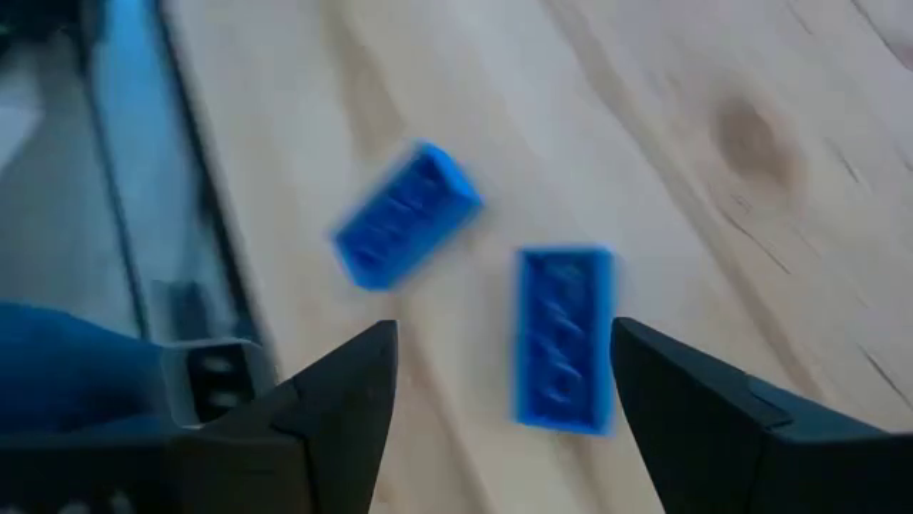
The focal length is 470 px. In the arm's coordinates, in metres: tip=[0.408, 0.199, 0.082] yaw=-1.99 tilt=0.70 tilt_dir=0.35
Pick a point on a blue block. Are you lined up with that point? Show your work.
Blue block: at (565, 273)
Spot straight below the gripper: (584, 331)
Gap right in the picture ~ -0.006 m
Gap up in the picture ~ 0.020 m
Picture right, in the arm's axes = (cos(yaw), sin(yaw)) = (cos(-1.99), sin(-1.99)) = (-0.407, -0.913)
Picture up, in the arm's axes = (-sin(yaw), cos(yaw)) = (0.913, -0.407)
Move = gap right * picture right + gap up * picture up = -0.006 * (-0.407, -0.913) + 0.020 * (0.913, -0.407) = (0.021, -0.003) m
Target = tip + move = (0.408, 0.199) + (0.021, -0.003) = (0.429, 0.196) m
Distance to move = sqrt(0.021**2 + (-0.003)**2) = 0.021 m
Lined up (within 0.02 m)? 0.021 >= 0.02, so no
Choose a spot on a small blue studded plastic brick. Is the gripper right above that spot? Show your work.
Small blue studded plastic brick: at (425, 202)
Spot straight below the gripper: (584, 331)
Gap right in the picture ~ -0.065 m
Gap up in the picture ~ 0.052 m
Picture right, in the arm's axes = (cos(yaw), sin(yaw)) = (cos(-1.99), sin(-1.99)) = (-0.407, -0.913)
Picture up, in the arm's axes = (-sin(yaw), cos(yaw)) = (0.913, -0.407)
Move = gap right * picture right + gap up * picture up = -0.065 * (-0.407, -0.913) + 0.052 * (0.913, -0.407) = (0.074, 0.038) m
Target = tip + move = (0.408, 0.199) + (0.074, 0.038) = (0.482, 0.237) m
Distance to move = sqrt(0.074**2 + 0.038**2) = 0.083 m
Lined up (within 0.02 m)? 0.083 >= 0.02, so no
